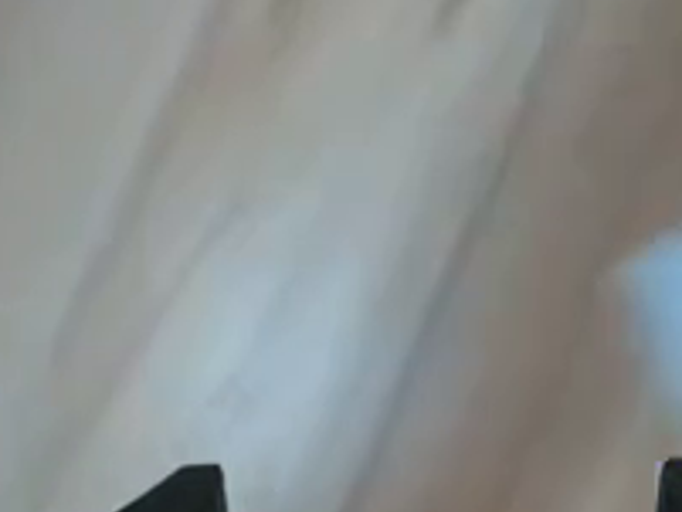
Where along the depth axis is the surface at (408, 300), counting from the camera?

17.3 centimetres.

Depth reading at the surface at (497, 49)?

17.8 centimetres.

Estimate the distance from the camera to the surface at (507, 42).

17.8 centimetres.

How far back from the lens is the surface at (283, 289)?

17.6 centimetres.

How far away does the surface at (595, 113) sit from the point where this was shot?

17.4 centimetres.

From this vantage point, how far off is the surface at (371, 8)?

18.2 centimetres.

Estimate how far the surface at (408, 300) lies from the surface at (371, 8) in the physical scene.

4.8 centimetres.

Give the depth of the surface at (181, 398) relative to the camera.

17.5 centimetres.

